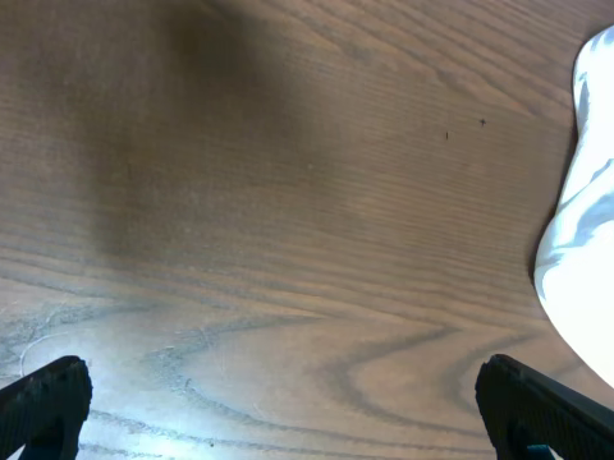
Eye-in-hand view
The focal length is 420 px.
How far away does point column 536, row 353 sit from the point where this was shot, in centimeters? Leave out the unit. 35.1
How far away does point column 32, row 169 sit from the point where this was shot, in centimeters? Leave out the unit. 21.5
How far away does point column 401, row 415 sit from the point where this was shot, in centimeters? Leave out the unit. 30.0
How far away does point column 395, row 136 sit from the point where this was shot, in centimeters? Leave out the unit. 30.3
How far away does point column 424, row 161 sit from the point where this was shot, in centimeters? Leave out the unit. 31.2
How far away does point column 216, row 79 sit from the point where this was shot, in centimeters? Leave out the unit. 25.4
